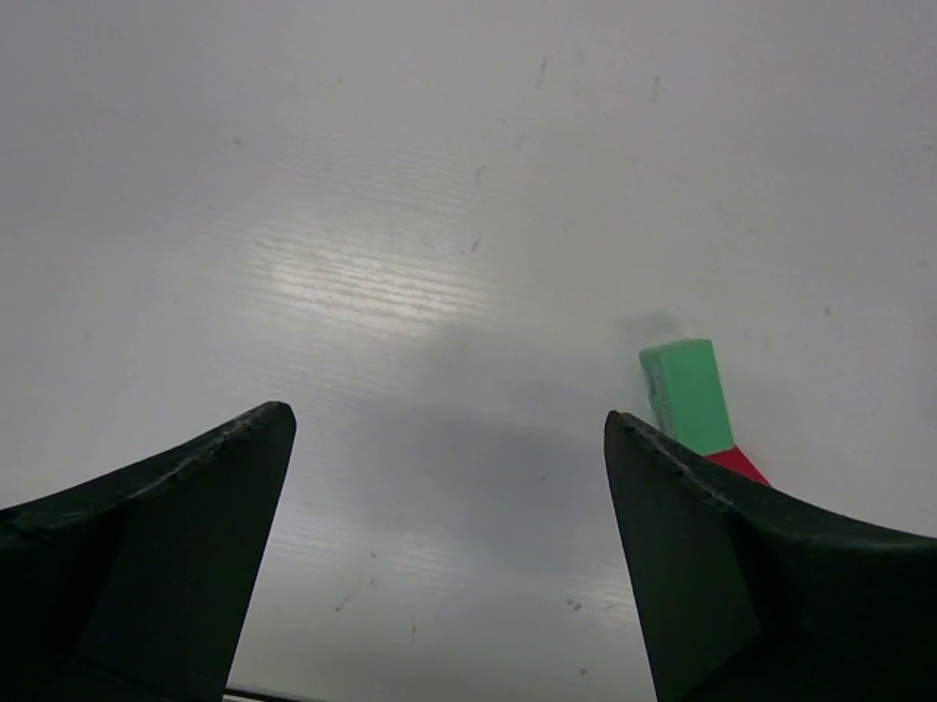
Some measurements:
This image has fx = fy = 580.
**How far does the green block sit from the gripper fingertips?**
19.0cm

